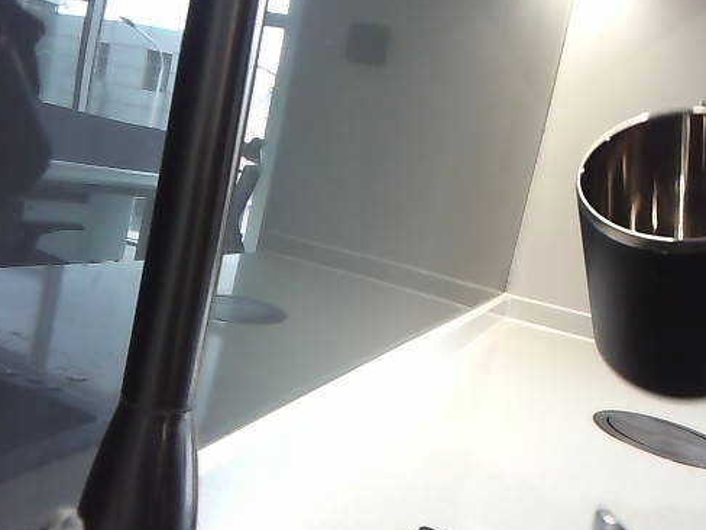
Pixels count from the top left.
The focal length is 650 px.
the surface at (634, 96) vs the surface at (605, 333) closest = the surface at (605, 333)
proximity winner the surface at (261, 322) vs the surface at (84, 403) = the surface at (84, 403)
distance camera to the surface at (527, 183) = 130.6cm
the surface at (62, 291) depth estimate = 28.9cm
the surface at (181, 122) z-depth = 20.8cm
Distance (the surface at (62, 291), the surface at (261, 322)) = 19.4cm
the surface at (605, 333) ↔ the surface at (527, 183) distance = 103.8cm
